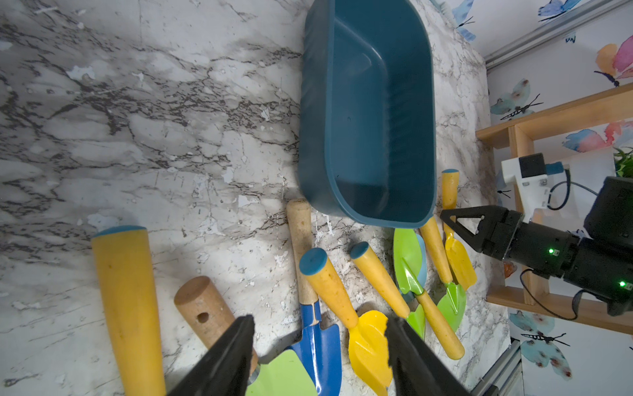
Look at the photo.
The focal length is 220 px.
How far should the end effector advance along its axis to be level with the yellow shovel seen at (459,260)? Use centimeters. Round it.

24 centimeters

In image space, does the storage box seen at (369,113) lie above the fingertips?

yes

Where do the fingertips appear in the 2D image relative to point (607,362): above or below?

above

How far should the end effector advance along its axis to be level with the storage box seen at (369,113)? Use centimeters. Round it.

25 centimeters

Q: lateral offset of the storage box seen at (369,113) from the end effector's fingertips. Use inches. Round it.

right: 3 inches

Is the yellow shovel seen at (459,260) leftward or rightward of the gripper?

right

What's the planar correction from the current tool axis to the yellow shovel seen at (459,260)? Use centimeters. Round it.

right: 24 centimeters / down: 17 centimeters

